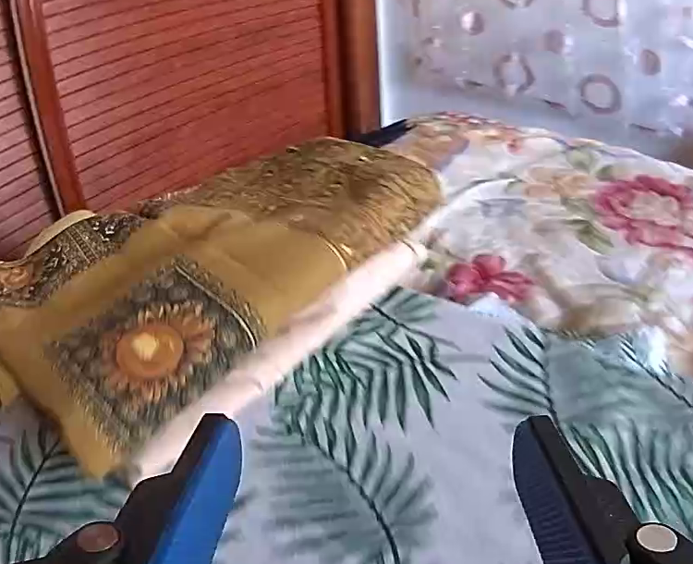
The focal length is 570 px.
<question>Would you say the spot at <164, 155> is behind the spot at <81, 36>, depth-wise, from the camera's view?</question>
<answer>yes</answer>
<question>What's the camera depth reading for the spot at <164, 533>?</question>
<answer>8.3 centimetres</answer>
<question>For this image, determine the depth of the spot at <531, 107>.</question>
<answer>163.1 centimetres</answer>
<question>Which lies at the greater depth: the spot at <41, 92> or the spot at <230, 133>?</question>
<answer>the spot at <230, 133></answer>
